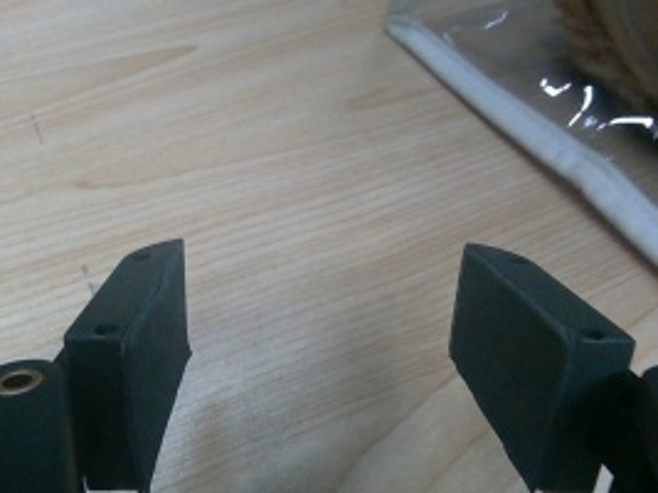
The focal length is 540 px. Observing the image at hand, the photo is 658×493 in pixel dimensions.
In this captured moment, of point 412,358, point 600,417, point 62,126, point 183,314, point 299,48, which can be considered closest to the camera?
point 600,417

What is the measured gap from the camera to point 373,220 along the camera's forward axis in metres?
0.156

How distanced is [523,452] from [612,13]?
13.7 centimetres

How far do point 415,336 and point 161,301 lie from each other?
73mm

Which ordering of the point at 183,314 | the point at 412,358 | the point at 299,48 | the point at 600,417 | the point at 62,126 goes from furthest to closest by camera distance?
the point at 299,48
the point at 62,126
the point at 412,358
the point at 183,314
the point at 600,417

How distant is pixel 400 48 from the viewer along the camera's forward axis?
20.5 cm

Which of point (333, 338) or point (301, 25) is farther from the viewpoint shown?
point (301, 25)

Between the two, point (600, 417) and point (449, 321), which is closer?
point (600, 417)

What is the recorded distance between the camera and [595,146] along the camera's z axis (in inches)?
7.10

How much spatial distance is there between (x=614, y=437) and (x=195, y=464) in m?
0.080

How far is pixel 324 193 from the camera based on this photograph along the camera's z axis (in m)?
0.160

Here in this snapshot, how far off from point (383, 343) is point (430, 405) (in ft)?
0.059

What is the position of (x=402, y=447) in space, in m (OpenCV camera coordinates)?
(0.016, 0.044, 0.119)

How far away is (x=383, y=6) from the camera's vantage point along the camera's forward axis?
222 millimetres

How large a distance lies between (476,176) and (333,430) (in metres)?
0.091

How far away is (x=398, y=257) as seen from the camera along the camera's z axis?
0.149 metres

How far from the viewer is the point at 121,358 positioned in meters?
0.066

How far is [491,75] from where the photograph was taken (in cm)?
19.9

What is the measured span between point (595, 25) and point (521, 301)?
5.10 inches

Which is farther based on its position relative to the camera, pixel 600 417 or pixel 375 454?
pixel 375 454

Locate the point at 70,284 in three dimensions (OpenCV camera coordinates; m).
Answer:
(-0.068, 0.010, 0.134)

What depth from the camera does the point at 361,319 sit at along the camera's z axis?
0.137 m

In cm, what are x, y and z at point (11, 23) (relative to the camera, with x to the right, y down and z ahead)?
(-12.4, -8.7, 19.8)
